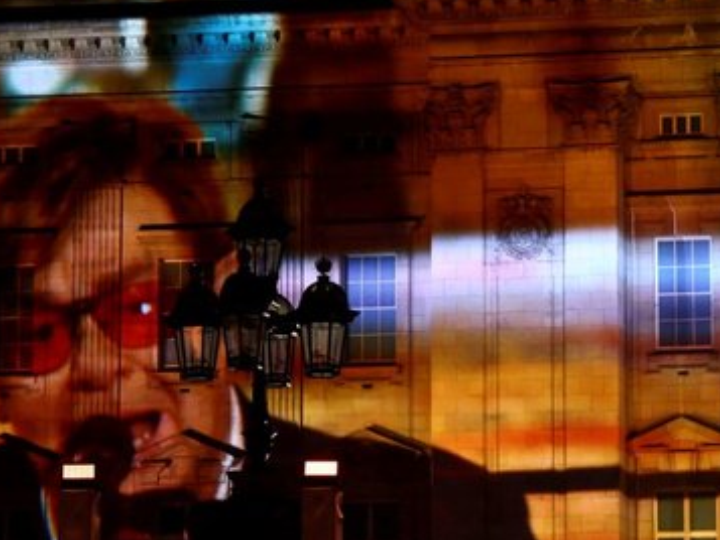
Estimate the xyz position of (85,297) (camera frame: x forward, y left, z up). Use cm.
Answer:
(4625, 428, -43)

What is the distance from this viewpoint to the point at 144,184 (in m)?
46.4

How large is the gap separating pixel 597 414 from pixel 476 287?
8.76 ft

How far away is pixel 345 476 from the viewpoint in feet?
149

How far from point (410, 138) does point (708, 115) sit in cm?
486

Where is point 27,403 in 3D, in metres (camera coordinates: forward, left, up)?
(46.21, 5.19, -2.10)

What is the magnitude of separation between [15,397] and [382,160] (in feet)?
22.5

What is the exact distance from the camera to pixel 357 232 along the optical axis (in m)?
45.7

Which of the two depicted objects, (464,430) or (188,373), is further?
(464,430)

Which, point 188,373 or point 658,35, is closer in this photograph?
point 188,373

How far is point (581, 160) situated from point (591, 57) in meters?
1.60

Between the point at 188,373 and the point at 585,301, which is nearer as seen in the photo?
the point at 188,373

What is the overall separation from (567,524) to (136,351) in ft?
25.0

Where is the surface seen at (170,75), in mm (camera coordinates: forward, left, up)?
(46452, 2969, 3059)

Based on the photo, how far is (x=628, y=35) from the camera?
4403 centimetres

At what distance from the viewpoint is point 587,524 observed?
140 ft

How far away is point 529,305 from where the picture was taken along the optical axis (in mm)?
43569

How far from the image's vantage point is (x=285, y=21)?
46.0 meters

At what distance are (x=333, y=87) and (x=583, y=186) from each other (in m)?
4.77

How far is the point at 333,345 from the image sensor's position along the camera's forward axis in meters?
27.7

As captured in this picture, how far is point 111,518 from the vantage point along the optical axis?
45.4m
